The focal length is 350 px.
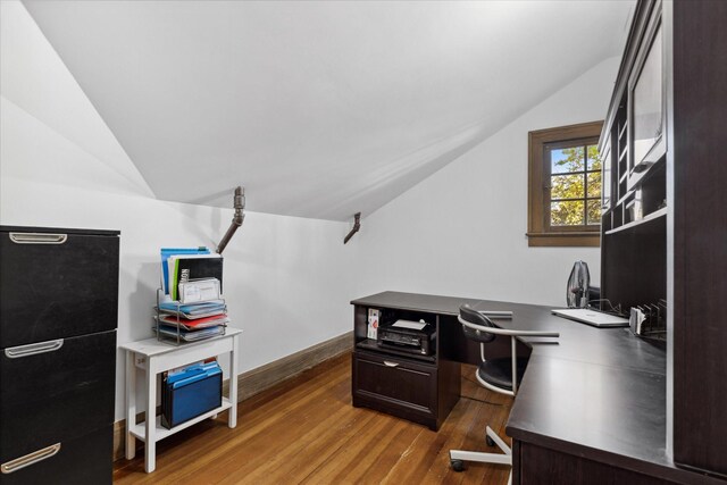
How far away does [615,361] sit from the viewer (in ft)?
4.20

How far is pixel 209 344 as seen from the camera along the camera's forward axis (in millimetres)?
2129

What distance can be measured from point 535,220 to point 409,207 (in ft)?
4.22

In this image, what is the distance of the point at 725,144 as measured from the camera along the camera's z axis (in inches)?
25.3

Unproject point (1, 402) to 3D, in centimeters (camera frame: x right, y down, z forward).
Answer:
(-128, 57, 124)

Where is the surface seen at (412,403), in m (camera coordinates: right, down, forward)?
(0.34, 1.10, 2.38)

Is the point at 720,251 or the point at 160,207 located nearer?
the point at 720,251

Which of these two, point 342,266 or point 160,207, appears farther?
point 342,266

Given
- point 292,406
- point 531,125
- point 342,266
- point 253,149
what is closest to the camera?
point 253,149

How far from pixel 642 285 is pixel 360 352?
178 centimetres

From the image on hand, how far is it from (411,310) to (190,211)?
164 centimetres

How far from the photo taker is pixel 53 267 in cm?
138

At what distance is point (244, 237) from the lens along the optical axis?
273cm

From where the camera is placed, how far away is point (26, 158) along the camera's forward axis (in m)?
1.54

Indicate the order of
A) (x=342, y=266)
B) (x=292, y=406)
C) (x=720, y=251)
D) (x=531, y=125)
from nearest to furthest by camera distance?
(x=720, y=251), (x=292, y=406), (x=531, y=125), (x=342, y=266)

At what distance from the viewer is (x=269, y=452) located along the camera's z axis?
2.01 meters

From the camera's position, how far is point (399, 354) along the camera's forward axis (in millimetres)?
2447

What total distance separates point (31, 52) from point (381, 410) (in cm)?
262

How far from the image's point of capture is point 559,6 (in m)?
1.88

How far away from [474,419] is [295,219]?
85.9 inches

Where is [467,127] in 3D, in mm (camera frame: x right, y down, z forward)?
(866, -956, 2908)

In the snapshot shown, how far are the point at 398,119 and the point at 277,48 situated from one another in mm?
1058

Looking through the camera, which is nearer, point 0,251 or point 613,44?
point 0,251
